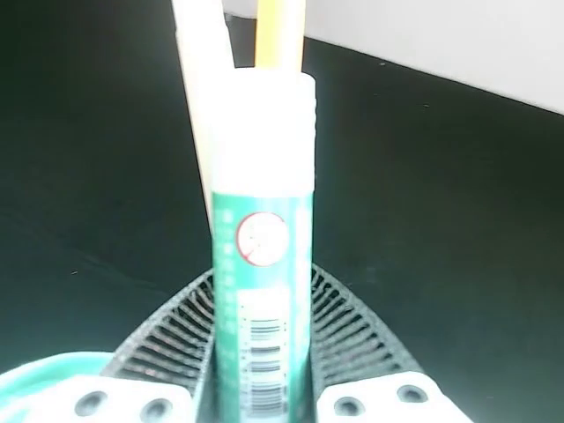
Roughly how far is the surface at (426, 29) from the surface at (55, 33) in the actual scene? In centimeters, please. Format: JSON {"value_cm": 44.0}
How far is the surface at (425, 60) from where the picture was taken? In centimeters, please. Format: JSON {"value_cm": 37.2}
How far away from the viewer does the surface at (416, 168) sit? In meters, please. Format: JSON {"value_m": 0.378}
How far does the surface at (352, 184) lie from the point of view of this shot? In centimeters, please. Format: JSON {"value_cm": 37.7}
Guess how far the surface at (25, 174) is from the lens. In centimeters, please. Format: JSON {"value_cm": 41.1}
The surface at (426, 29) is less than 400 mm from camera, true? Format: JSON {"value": true}
